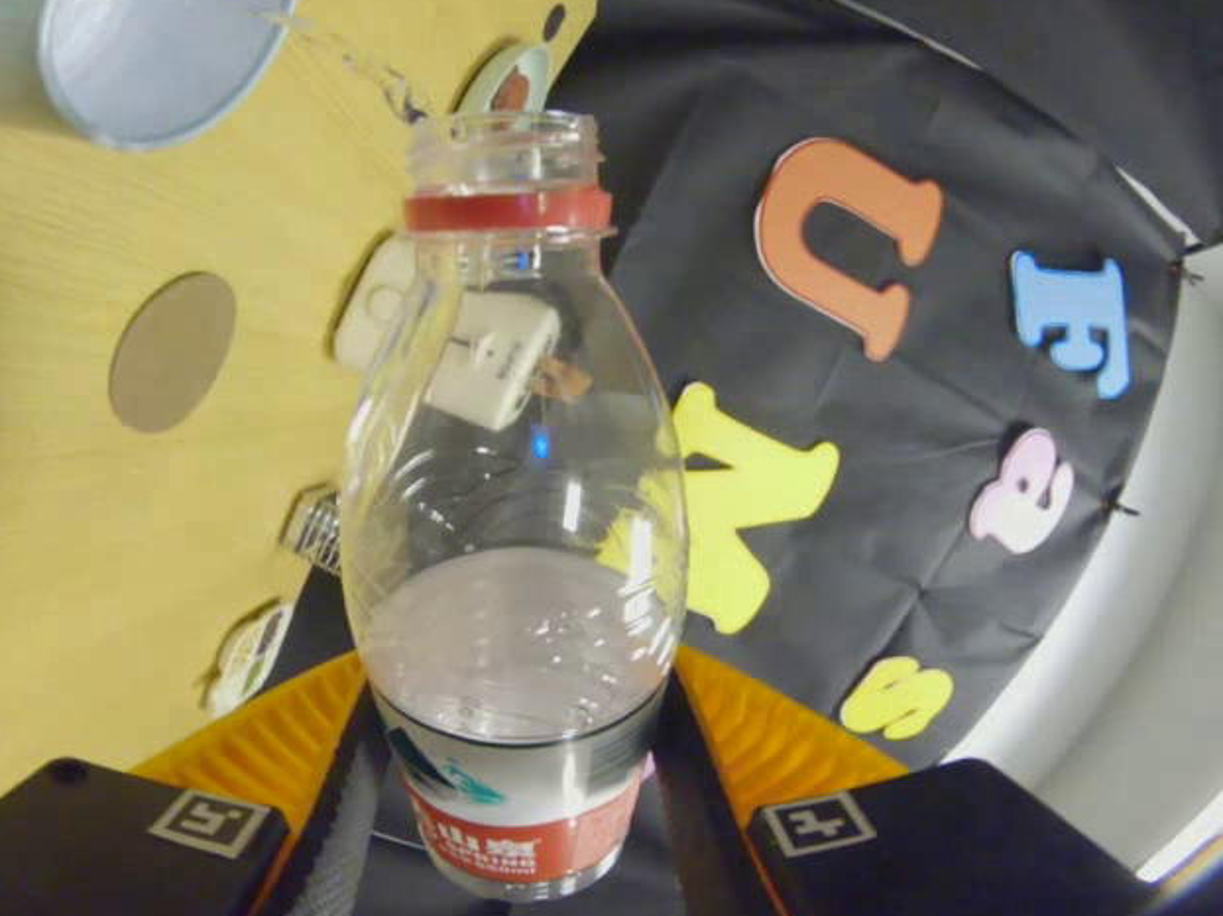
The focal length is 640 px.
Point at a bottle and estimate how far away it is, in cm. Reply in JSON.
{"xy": [514, 500], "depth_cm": 9.4}
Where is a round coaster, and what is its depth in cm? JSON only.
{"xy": [172, 352], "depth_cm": 33.4}
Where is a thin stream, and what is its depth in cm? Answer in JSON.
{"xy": [347, 57], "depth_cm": 34.0}
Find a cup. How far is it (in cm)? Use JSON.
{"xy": [107, 10], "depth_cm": 9.2}
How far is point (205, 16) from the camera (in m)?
0.122
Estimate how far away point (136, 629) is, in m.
0.420
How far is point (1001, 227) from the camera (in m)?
0.859
